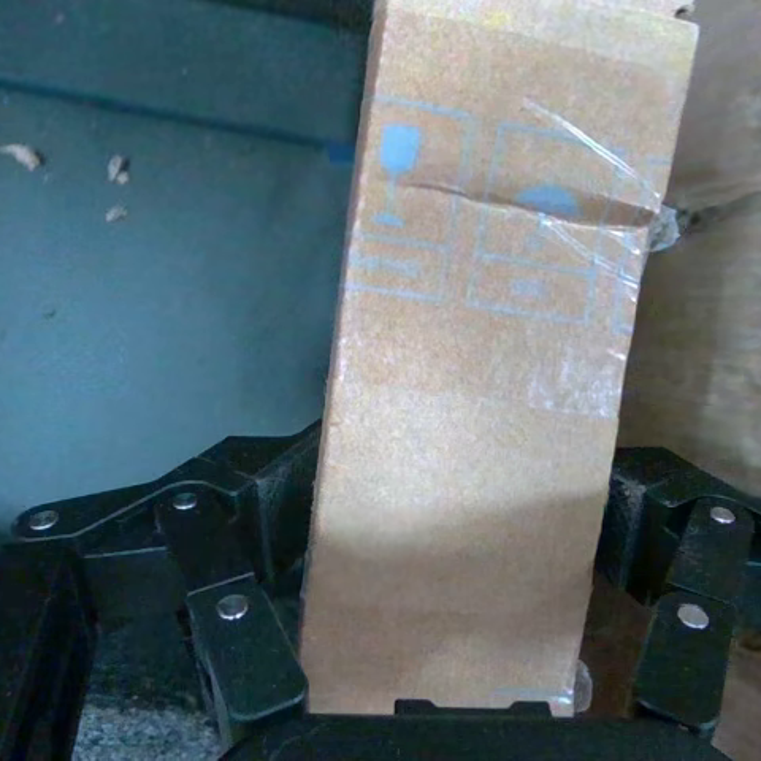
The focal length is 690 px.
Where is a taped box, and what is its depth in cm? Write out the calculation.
Location: (535, 276)
Edge pixels: (336, 337), (624, 373)
Size in pixels = √((624 - 336)² + (373 - 337)²) = 290 px
Actual size ≈ 5.0 cm
Distance = focal length · actual size / size in pixels = 690 · 5.0 / 290 = 11.9 cm
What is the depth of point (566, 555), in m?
0.12
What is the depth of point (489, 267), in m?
0.12
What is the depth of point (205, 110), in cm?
26.1
